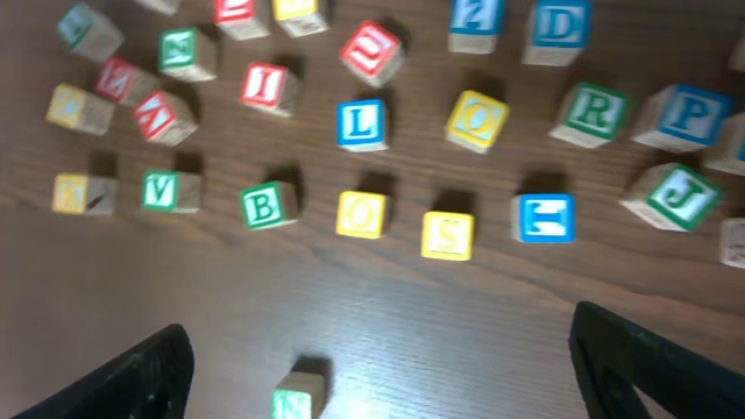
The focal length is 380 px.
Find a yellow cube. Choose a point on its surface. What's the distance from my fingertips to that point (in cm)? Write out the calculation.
Where the fingertips would meet: at (367, 346), depth ~ 9.5 cm
Yellow cube: at (448, 226), depth ~ 24.6 cm
Forward = object depth - fingertip depth = 24.6 - 9.5 = 15.1 cm
Right of the fingertips ~ 5.2 cm
Down from the fingertips ~ -2.3 cm
Distance = sqrt(forward**2 + right**2 + down**2) = sqrt(15.1**2 + 5.2**2 + (-2.3)**2) = 16.1 cm
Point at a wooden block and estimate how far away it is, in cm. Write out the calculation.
Pixel: (480, 115)
Edge pixels: (453, 112), (499, 132)
Apparent size = sqrt((499 - 453)**2 + (132 - 112)**2) = 50 px
Physical size ~ 3.2 cm
Depth = focal length * physical size / apparent size = 380 * 3.2 / 50 = 24.3 cm
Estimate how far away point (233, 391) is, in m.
0.31
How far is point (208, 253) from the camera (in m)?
0.32
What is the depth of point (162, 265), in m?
0.33
